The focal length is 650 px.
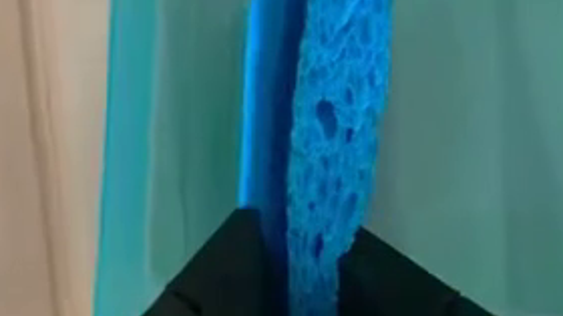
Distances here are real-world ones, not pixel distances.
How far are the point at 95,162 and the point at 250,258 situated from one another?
0.604 feet

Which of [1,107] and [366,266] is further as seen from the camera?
[1,107]

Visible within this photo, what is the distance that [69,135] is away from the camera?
0.253 metres

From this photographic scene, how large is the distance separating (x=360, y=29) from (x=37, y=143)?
7.67 inches

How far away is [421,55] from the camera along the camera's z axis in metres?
0.264

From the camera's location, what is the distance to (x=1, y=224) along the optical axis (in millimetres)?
254

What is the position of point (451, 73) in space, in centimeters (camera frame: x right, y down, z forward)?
(6.8, -3.4, 26.6)

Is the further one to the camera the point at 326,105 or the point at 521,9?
the point at 521,9

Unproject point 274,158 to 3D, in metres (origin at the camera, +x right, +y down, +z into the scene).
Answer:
(-0.001, 0.000, 0.093)

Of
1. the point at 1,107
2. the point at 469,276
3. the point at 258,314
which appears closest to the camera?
the point at 258,314

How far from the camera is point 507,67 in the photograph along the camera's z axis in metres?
0.268

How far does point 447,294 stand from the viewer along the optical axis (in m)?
0.078

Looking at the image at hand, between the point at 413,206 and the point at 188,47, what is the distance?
4.38 inches

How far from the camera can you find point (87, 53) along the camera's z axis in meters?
0.250

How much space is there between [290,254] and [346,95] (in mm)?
23

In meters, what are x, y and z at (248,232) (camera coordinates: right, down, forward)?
(-0.005, 0.011, 0.095)

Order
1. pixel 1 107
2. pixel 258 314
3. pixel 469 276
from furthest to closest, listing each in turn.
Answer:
pixel 469 276, pixel 1 107, pixel 258 314

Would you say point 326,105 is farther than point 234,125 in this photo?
No

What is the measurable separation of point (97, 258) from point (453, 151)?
0.493 ft

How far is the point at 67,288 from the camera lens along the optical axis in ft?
0.854

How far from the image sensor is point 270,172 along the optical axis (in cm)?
9.5

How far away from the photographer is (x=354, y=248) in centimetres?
9.1

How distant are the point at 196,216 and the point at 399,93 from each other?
9.5cm
